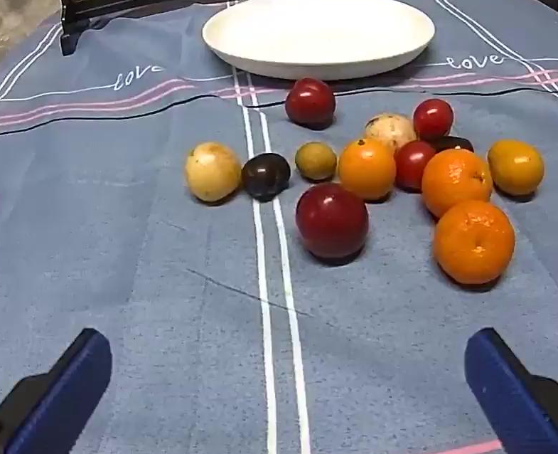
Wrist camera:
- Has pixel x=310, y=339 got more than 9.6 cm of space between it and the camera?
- yes
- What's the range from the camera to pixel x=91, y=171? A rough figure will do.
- 0.32 m
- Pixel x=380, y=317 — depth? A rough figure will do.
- 0.21 m
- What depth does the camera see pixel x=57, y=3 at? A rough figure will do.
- 1.10 m
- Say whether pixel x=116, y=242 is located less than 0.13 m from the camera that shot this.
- no
